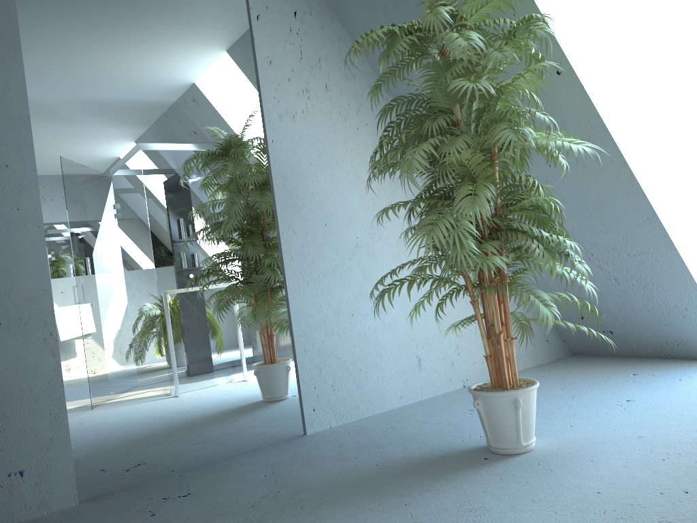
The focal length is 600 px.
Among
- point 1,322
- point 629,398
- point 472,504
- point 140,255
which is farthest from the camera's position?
point 629,398

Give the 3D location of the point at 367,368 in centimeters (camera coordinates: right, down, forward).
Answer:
(10, 59, 336)

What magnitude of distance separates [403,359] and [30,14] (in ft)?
8.27

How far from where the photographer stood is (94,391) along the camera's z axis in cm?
259

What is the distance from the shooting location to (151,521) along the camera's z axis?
2196 mm

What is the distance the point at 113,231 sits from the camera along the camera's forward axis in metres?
2.69

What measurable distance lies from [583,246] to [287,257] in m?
1.75

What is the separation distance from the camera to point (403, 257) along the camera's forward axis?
3.58 m

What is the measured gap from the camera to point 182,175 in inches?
114

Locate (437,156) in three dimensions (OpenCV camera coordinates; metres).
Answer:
(0.34, -0.40, 2.31)

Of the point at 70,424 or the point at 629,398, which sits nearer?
the point at 70,424

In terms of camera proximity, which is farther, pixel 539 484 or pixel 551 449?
pixel 551 449

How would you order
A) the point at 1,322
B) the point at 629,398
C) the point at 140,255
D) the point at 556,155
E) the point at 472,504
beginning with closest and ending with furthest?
the point at 472,504 → the point at 556,155 → the point at 1,322 → the point at 140,255 → the point at 629,398

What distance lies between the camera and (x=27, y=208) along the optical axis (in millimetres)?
2498

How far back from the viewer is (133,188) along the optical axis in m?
2.76

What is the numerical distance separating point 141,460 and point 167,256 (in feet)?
3.01

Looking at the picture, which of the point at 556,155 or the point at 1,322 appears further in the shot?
the point at 1,322

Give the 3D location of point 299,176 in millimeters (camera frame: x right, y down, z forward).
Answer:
(-261, -455, 3239)

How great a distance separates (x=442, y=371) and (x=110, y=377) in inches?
75.7

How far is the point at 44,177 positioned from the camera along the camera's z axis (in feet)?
8.40

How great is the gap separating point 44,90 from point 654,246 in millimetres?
3094

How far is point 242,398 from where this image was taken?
2959 millimetres

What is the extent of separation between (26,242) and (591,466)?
235 cm
